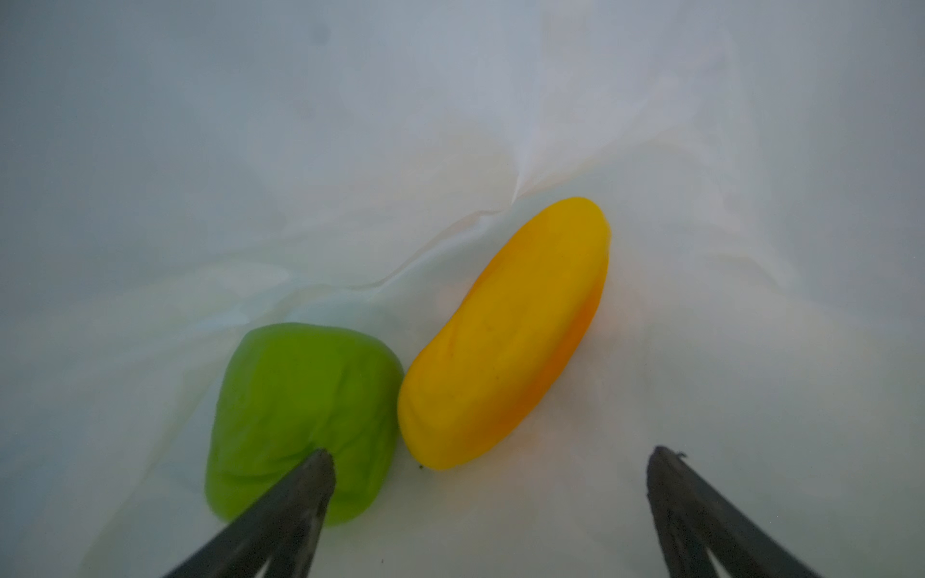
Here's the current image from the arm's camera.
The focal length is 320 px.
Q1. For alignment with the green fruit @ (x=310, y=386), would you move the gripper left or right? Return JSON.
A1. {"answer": "left"}

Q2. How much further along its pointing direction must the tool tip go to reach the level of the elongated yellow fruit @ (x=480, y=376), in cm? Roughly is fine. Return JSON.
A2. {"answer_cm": 3}

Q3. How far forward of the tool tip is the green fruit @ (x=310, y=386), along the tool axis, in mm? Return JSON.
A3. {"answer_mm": 28}

